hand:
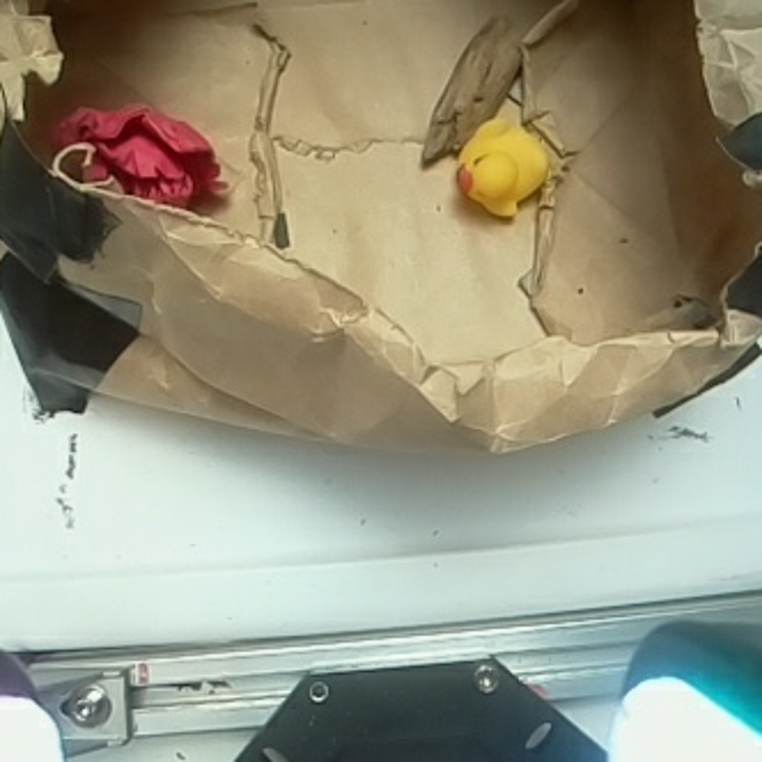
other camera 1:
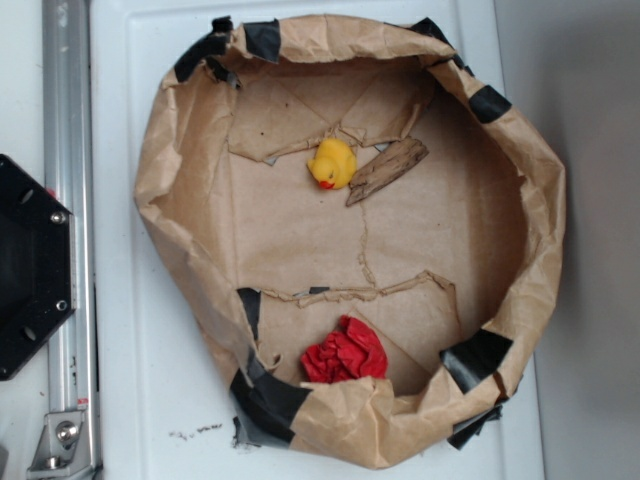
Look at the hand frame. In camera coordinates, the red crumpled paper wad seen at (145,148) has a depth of 26.0 centimetres.
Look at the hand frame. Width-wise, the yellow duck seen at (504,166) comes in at 3.3 centimetres.
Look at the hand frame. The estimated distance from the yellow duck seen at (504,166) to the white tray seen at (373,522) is 14.0 centimetres.
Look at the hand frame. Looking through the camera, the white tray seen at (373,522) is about 28.7 centimetres away.
